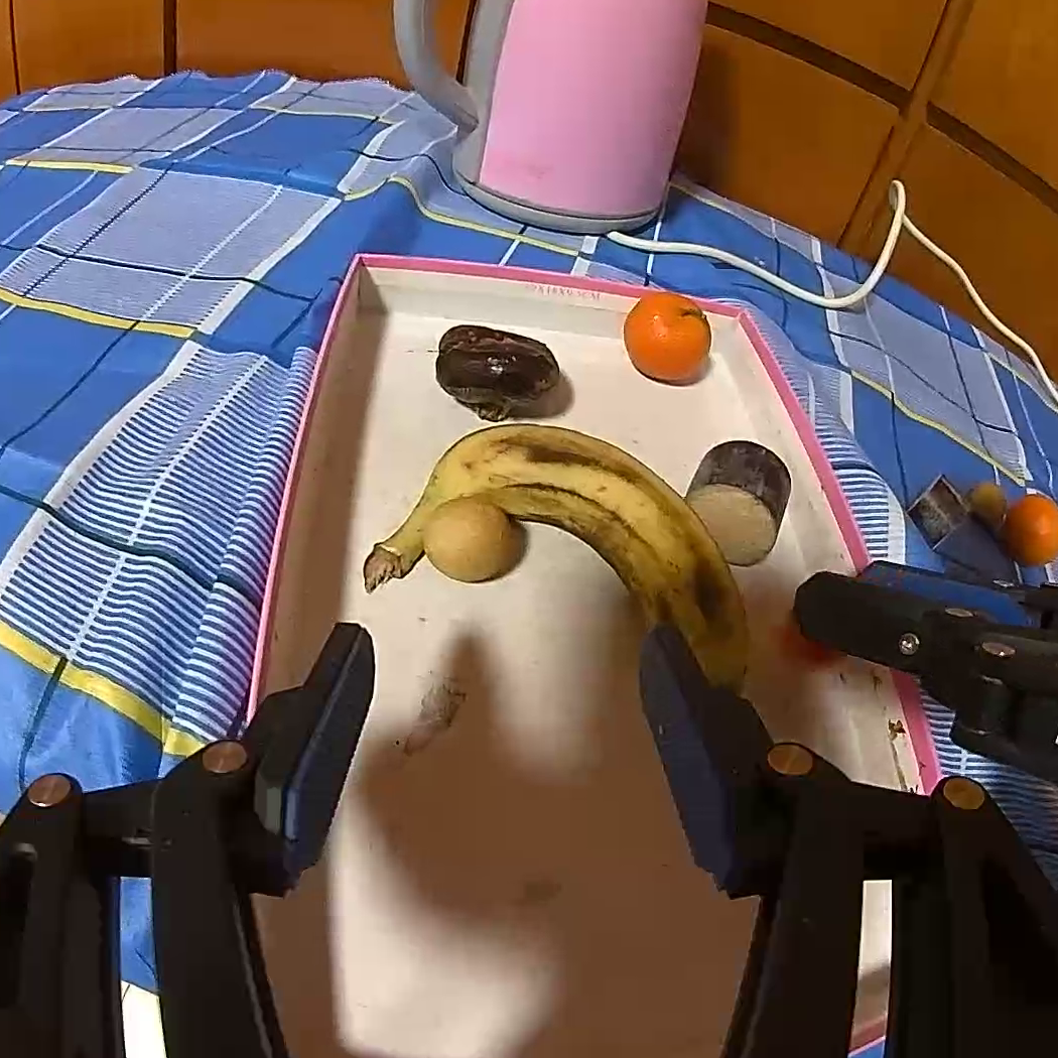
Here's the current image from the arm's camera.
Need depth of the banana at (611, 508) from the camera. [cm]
19.0cm
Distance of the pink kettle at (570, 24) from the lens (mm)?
262mm
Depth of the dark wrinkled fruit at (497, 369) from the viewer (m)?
0.214m
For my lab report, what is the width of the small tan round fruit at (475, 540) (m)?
0.029m
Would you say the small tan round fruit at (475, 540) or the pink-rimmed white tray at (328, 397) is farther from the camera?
The pink-rimmed white tray
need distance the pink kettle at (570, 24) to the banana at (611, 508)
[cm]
25.7cm
